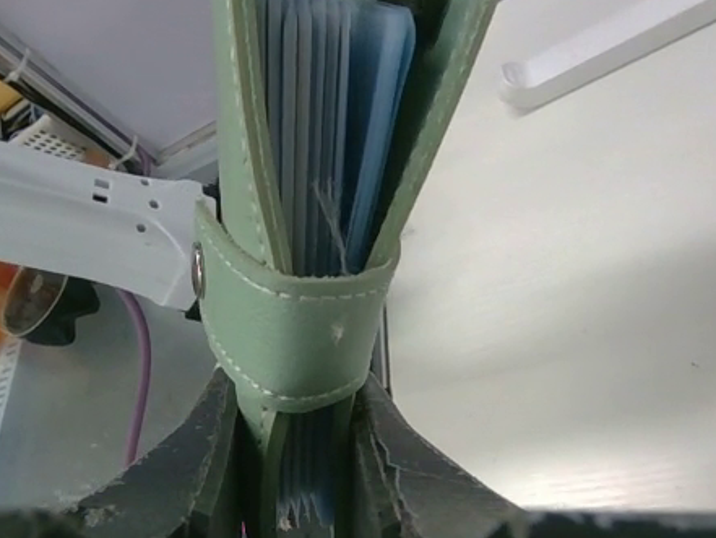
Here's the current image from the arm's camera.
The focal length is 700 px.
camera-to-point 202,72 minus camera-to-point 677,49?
Point 202,72 is farther by 22.2 centimetres.

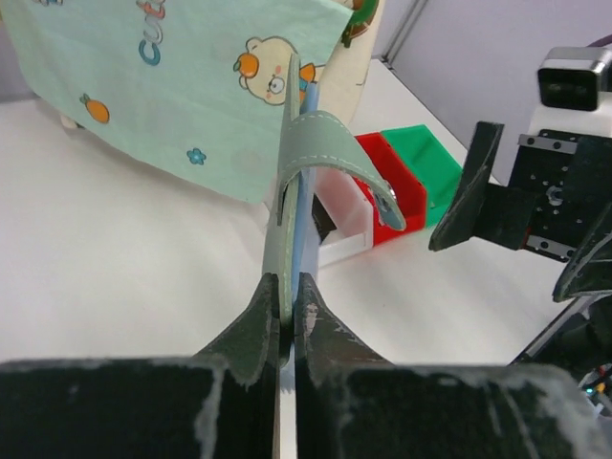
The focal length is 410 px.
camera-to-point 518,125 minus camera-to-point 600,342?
Point 518,125 is farther by 31.7 centimetres.

